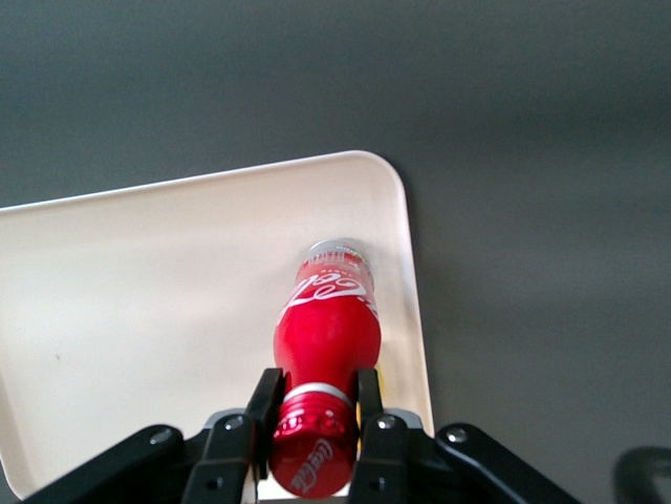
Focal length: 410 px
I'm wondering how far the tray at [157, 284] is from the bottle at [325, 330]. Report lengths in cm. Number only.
20.7
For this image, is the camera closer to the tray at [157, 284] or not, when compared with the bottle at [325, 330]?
No
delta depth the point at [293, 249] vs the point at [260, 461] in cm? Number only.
17.8
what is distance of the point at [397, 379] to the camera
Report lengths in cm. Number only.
30.2
